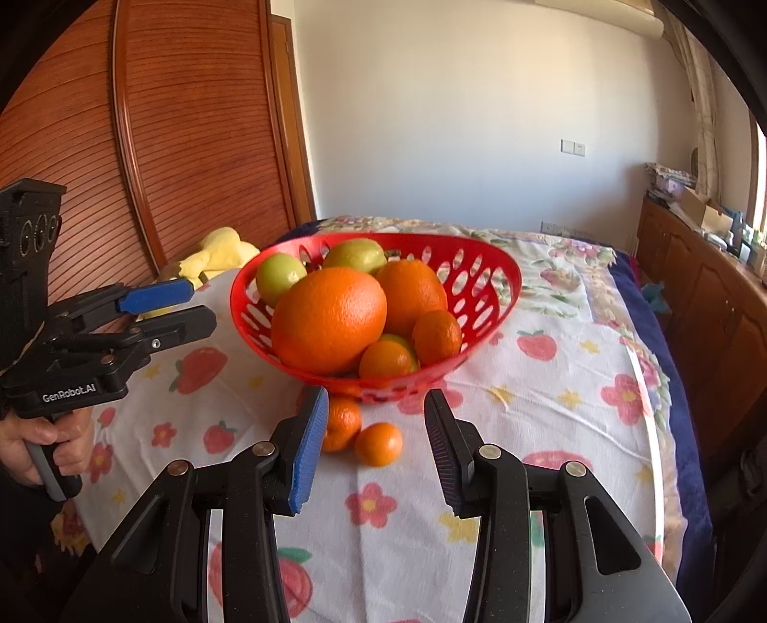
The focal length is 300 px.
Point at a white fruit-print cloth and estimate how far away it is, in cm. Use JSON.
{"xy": [377, 548], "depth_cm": 14.9}
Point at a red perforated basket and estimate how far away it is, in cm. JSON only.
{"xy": [472, 269], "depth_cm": 28.6}
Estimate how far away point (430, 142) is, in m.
1.719
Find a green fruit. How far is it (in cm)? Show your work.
Pixel: (278, 271)
Edge pixels: (259, 294), (295, 257)
Size in pixels = √((295 − 259)² + (294 − 257)²) = 52 px
Actual size ≈ 4.6 cm
Distance = focal length × actual size ÷ size in pixels = 300 × 4.6 ÷ 52 = 26.5 cm
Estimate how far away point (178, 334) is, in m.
0.131
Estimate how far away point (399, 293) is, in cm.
25.9
